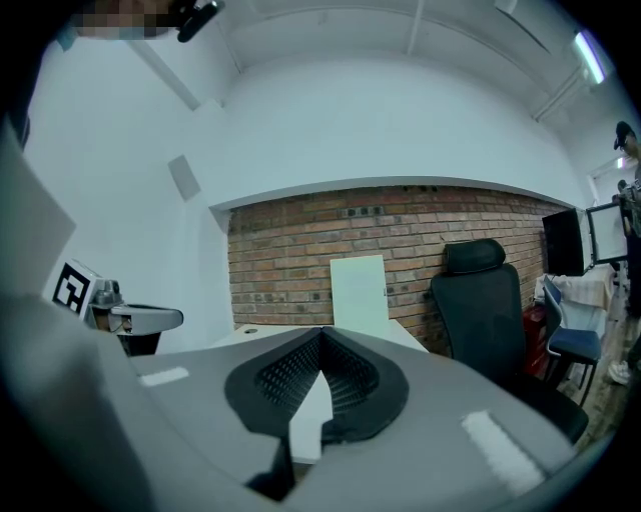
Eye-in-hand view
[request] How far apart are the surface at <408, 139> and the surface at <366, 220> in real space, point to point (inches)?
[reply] 19.3in
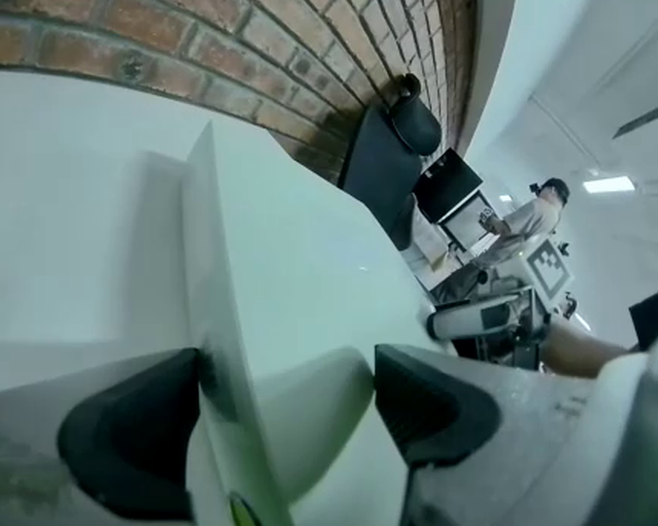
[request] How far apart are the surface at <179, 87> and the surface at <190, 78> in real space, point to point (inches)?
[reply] 0.8in
